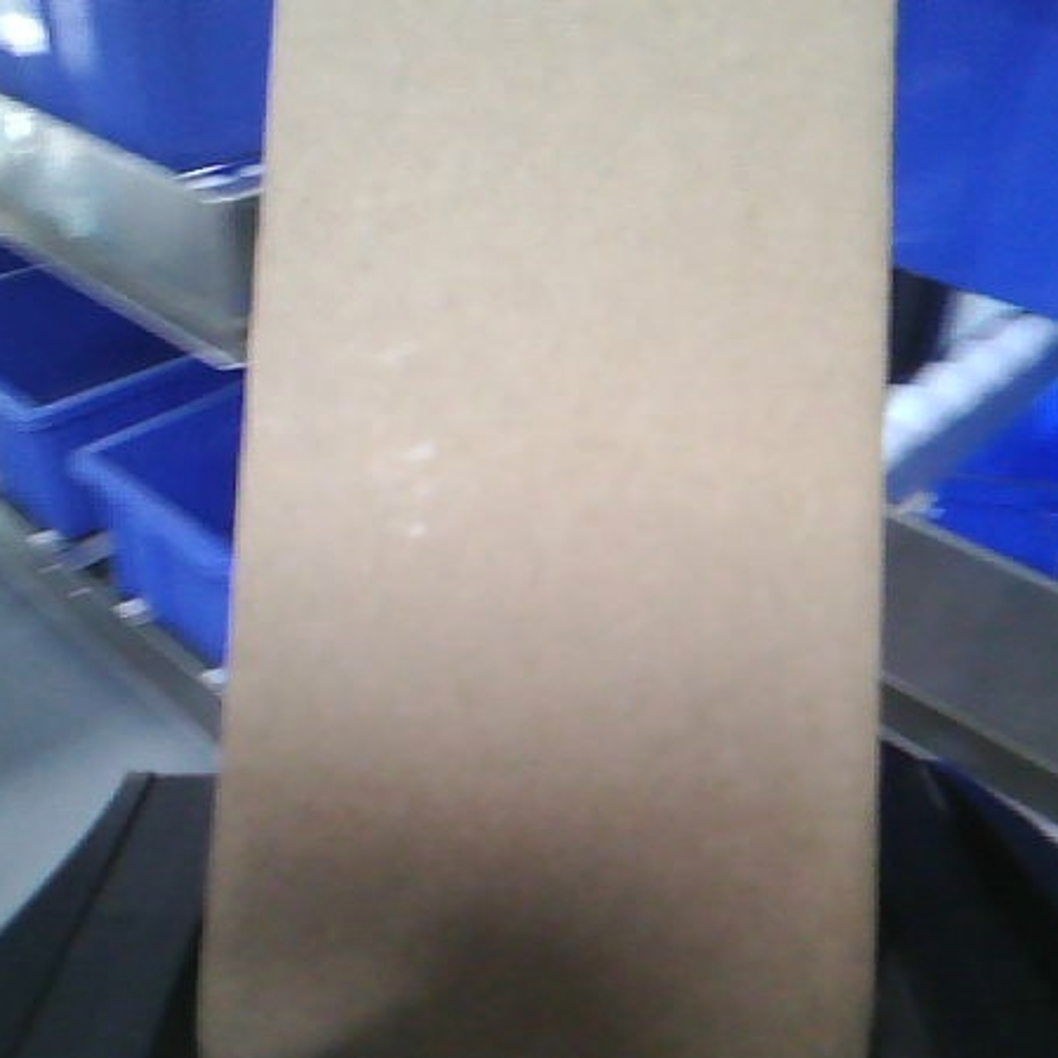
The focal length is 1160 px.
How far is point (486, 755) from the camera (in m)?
0.084
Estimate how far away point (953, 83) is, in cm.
56.1
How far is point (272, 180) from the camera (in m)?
0.089
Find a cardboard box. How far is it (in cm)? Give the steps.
Location: (547, 566)
Edges: (239, 558), (880, 572)
Apparent size = √((880 - 239)² + (572 - 558)²) = 641 px
Physical size ≈ 4.7 cm
Depth = focal length × physical size / apparent size = 1160 × 4.7 / 641 = 8.5 cm
